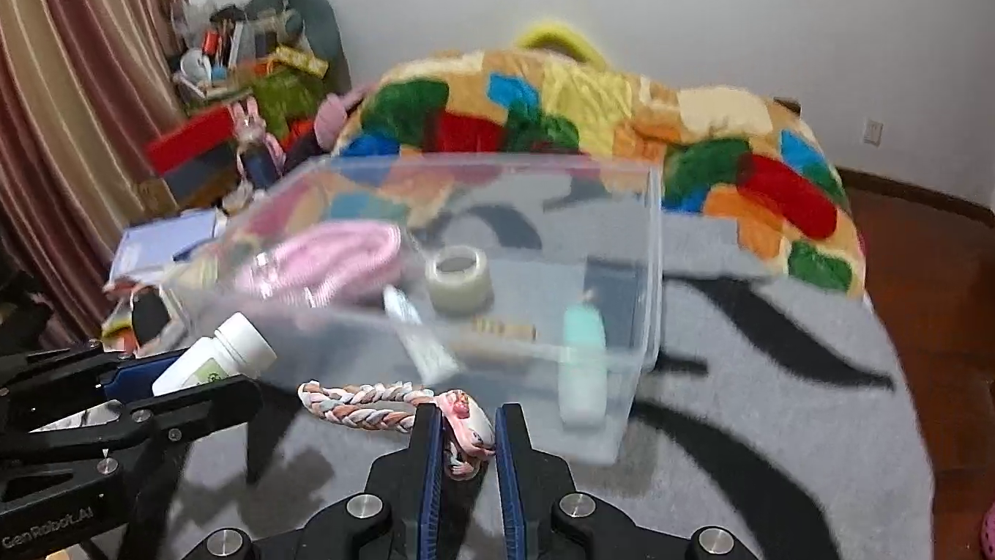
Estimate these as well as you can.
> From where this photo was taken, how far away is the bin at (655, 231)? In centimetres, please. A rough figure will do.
Estimated at 19 cm.
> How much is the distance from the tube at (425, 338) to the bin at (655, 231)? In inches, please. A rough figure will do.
It's about 5 in.
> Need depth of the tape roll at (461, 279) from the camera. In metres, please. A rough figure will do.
About 0.26 m from the camera.
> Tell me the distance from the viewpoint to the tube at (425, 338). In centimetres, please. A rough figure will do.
Close to 17 cm.
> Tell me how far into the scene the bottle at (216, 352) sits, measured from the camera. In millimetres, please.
The camera is 158 mm from the bottle at (216, 352).
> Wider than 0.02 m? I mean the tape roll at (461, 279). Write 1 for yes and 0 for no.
1
